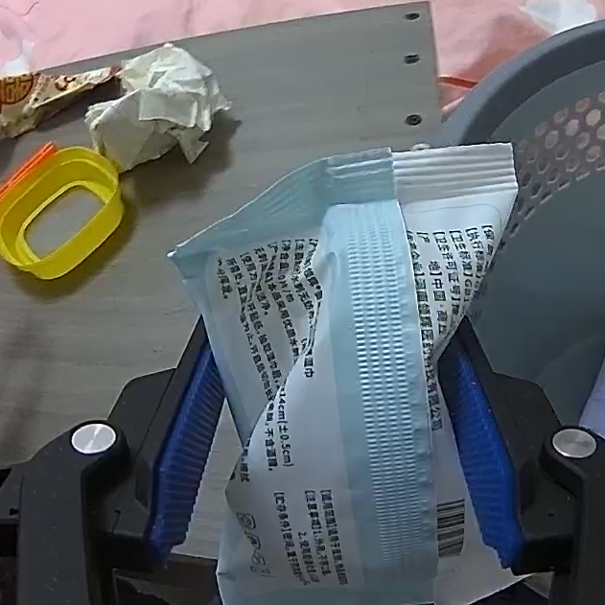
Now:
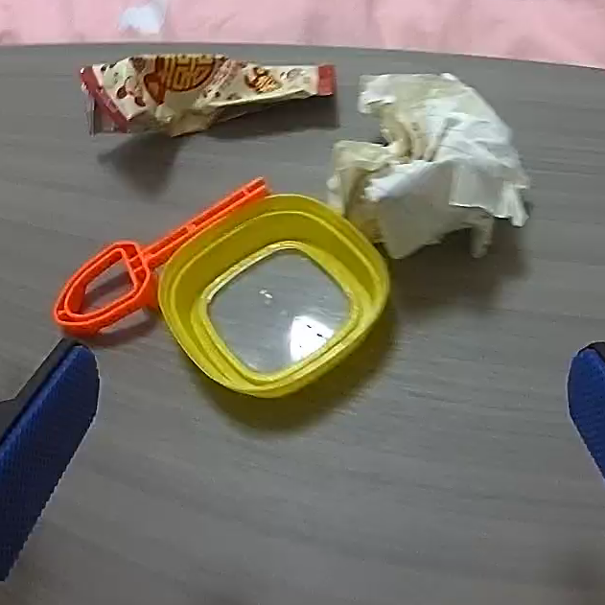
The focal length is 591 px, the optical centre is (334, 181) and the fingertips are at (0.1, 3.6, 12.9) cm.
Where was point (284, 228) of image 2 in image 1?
[70, 173]
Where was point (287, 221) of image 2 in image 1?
[71, 168]
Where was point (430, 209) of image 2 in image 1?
[131, 127]
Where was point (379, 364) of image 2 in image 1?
[123, 243]
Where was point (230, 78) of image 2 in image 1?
[44, 86]
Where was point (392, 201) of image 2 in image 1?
[104, 126]
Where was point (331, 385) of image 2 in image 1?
[92, 262]
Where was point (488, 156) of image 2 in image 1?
[178, 88]
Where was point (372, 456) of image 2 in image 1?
[110, 300]
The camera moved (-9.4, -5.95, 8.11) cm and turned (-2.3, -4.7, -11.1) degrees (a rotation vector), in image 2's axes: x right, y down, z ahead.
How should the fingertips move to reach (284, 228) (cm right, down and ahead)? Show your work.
In image 1: (70, 173)
Lens distortion: too large to triangulate
Depth by eye ≈ 22.3 cm
Right of the camera = (x - centre x) · depth / focal length = (284 - 334) · 22.3 / 591 = -1.9 cm
Down from the camera = (y - centre y) · depth / focal length = (228 - 181) · 22.3 / 591 = 1.8 cm
From the fingertips = (right, down, depth) - fingertips = (-1.9, 1.8, 22.3) - (0.1, 3.6, 12.9) = (-2.0, -1.8, 9.4) cm
Would closing now pinch that exact spot? no
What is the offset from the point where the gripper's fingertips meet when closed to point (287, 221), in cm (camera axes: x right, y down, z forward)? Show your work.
In image 1: (71, 168)
Lens distortion: too large to triangulate
Depth by eye ≈ 22.2 cm
Right of the camera = (x - centre x) · depth / focal length = (287 - 334) · 22.2 / 591 = -1.8 cm
Down from the camera = (y - centre y) · depth / focal length = (221 - 181) · 22.2 / 591 = 1.5 cm
From the fingertips = (right, down, depth) - fingertips = (-1.8, 1.5, 22.2) - (0.1, 3.6, 12.9) = (-1.9, -2.1, 9.3) cm
Would closing now pinch that exact spot? no
